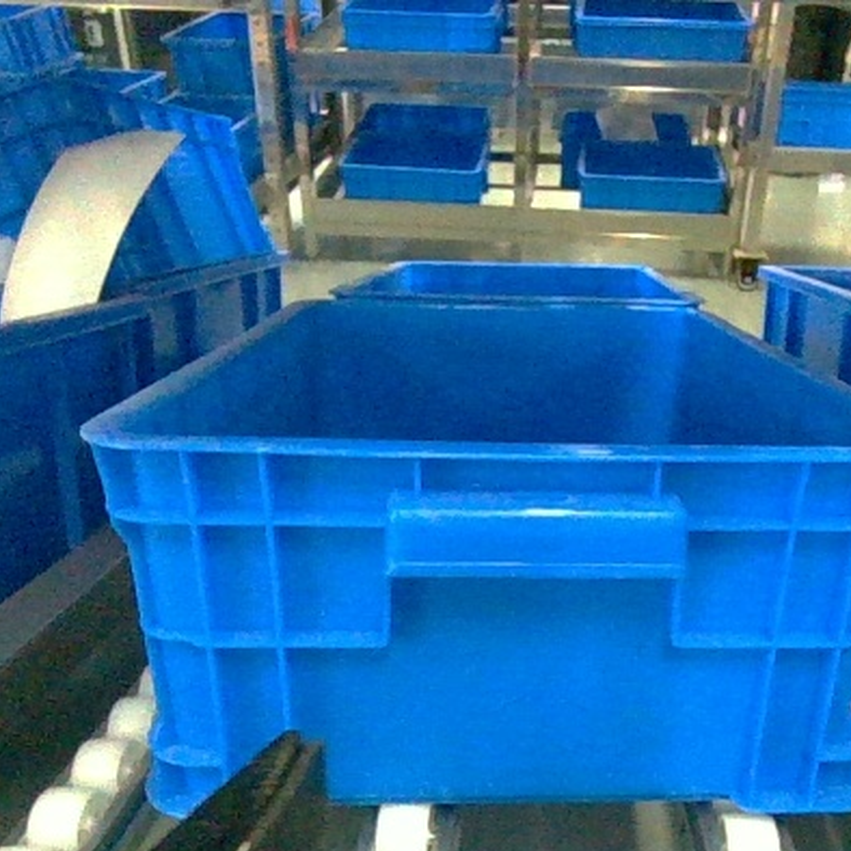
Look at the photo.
[request] How far ahead, along the approach direction, is the solid blue plastic block at (519, 551) from the gripper fingers? Round it.
[reply] Looks like 7 inches.
